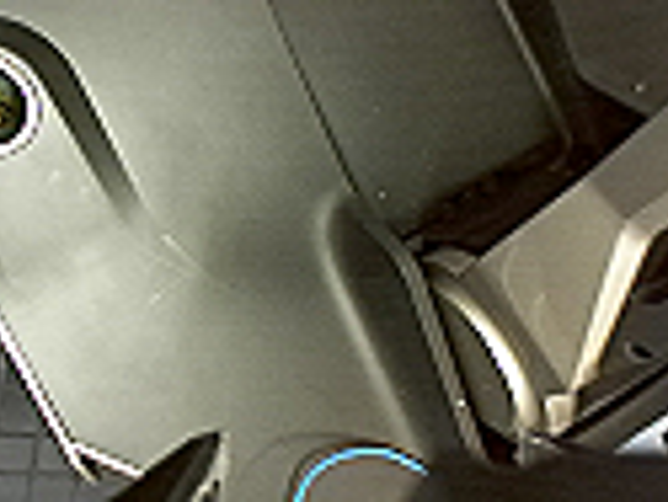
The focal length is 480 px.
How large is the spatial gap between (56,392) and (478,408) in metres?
0.264

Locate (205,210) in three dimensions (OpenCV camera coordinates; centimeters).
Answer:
(-8.0, -2.5, 29.3)

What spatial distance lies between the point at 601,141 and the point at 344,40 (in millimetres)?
217

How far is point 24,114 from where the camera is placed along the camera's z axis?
0.246 metres

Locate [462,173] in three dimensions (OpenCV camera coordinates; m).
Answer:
(0.098, -0.060, 0.382)

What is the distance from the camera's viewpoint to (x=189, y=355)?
0.292 metres

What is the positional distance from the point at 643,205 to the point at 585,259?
35 mm

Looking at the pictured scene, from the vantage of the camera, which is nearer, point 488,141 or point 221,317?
point 221,317

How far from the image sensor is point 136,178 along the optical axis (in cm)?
27.9

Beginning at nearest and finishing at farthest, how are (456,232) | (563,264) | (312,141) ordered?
(563,264) < (312,141) < (456,232)

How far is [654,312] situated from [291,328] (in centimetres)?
19.2

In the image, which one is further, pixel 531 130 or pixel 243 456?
pixel 531 130

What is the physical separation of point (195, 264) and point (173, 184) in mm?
51

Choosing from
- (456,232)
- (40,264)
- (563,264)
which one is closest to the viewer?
(563,264)

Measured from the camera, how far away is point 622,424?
0.395m

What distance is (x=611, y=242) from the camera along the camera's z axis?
0.197 metres

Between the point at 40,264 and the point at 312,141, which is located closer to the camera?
the point at 40,264

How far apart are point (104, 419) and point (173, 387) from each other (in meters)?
0.045

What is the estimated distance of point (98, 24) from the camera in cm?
26.9

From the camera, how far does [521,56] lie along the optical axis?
0.384 m

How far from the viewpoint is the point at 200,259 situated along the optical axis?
0.293 meters

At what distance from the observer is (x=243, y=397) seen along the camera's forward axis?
11.93 inches

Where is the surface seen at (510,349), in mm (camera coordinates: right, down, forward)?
(92, 52, 259)
